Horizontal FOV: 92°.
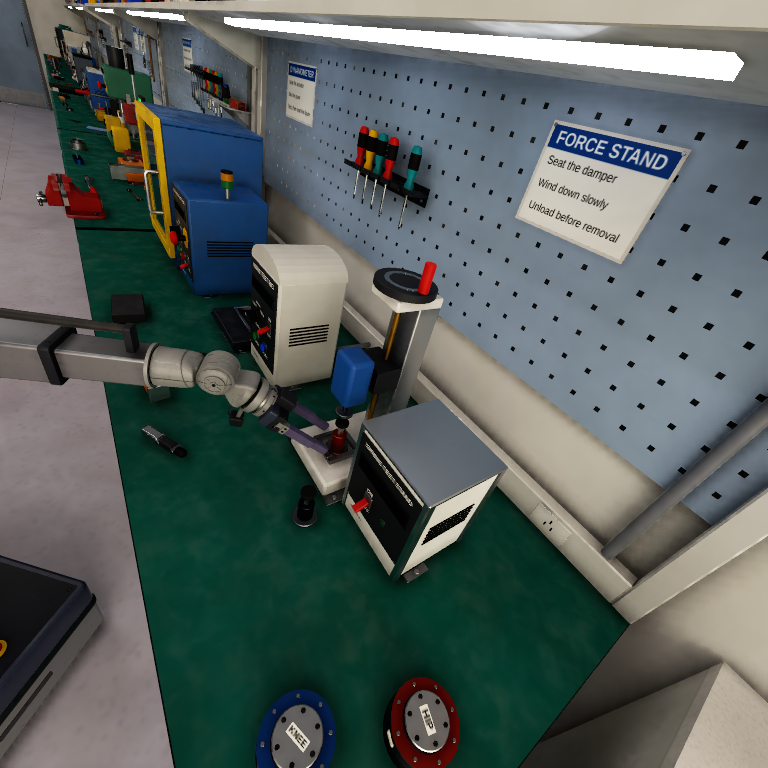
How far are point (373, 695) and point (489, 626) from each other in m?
0.22

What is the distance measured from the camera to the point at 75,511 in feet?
4.69

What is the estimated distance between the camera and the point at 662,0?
0.28 metres

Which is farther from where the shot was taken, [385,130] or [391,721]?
[385,130]

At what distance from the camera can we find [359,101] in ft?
3.35

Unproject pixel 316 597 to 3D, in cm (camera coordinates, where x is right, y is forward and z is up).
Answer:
(-10.8, 59.1, -34.1)

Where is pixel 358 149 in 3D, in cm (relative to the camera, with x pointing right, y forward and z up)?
(-6.8, 99.2, 62.9)

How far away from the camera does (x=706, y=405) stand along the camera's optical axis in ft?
1.76

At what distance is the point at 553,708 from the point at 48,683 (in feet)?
4.20

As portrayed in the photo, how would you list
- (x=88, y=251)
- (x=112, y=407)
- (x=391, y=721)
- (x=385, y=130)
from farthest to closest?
(x=88, y=251) → (x=385, y=130) → (x=112, y=407) → (x=391, y=721)

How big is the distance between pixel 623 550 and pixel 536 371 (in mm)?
369

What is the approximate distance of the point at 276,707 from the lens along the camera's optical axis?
0.44 m

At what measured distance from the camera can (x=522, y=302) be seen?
741mm

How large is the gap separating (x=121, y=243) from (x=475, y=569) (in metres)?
1.64

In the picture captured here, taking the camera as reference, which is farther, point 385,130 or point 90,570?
point 90,570

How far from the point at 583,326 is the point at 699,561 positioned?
40.3 cm

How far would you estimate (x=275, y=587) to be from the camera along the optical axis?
58.9cm

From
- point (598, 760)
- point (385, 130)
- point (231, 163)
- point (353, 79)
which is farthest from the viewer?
point (231, 163)

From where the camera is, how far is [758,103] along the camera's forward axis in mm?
419

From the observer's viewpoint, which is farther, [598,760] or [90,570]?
[90,570]

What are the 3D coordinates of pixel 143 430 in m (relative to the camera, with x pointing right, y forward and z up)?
(-0.483, 0.743, -0.093)

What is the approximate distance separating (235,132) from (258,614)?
1.34 m

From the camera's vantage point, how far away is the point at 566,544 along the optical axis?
0.74 m
